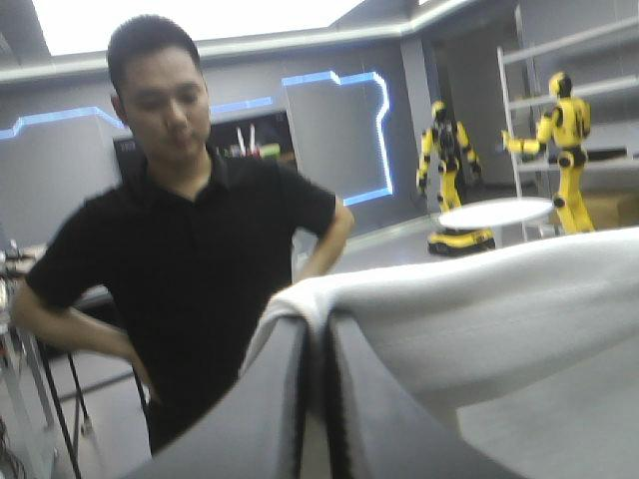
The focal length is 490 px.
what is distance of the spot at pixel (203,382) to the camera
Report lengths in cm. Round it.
Somewhere near 112 centimetres.
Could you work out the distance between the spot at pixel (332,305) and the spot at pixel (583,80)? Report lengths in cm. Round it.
About 500 centimetres, straight-line.
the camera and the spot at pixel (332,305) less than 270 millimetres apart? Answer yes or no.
yes
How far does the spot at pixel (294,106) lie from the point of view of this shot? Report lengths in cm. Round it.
Looks like 496 centimetres.
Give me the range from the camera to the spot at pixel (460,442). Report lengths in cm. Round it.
That's 7 centimetres.
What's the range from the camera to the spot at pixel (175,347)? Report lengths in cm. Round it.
Around 108 centimetres.
